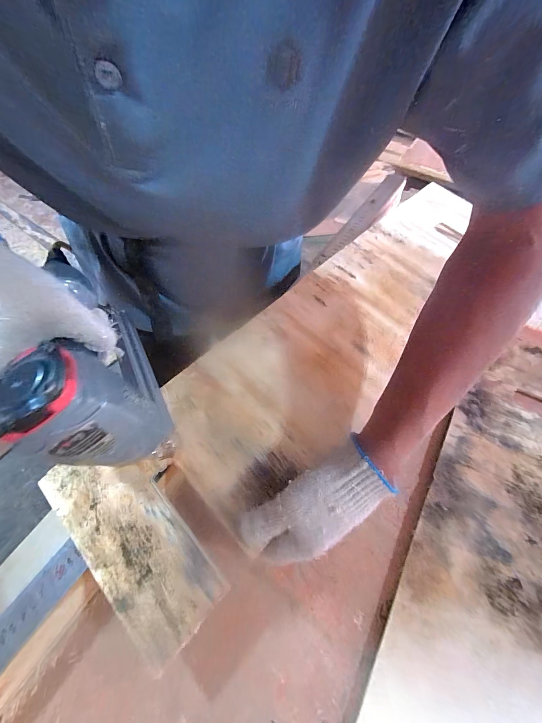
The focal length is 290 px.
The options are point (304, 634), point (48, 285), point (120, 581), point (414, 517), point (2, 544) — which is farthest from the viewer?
point (2, 544)

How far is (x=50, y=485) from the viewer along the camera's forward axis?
0.937 feet

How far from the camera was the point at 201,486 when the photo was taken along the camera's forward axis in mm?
294

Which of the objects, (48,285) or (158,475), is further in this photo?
(158,475)

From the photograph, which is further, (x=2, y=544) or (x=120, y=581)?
(x=2, y=544)

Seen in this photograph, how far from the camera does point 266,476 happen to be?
0.975ft

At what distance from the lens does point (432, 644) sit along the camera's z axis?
0.27 metres

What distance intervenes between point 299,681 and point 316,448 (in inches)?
8.19

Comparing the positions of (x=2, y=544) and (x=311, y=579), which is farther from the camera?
(x=2, y=544)

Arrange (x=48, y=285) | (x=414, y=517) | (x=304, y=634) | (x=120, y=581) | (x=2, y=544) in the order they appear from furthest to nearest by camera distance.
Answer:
(x=2, y=544)
(x=414, y=517)
(x=304, y=634)
(x=120, y=581)
(x=48, y=285)

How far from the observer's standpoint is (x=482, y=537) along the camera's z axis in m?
0.30

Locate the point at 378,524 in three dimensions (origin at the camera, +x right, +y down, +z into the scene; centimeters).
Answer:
(12.1, 18.3, 32.6)

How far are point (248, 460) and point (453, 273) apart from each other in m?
0.27

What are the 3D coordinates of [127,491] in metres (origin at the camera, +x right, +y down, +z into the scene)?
(-0.143, 0.129, 0.288)

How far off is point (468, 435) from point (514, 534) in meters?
0.10

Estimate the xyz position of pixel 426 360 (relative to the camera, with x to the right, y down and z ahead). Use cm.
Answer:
(13.5, -0.1, 25.2)

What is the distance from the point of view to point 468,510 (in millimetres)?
317

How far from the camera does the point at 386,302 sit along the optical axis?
0.41m

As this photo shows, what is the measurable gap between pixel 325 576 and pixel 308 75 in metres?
0.41

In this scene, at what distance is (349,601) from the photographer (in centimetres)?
29.4

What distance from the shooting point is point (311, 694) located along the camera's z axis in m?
0.26

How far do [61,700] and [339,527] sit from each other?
1.027 feet
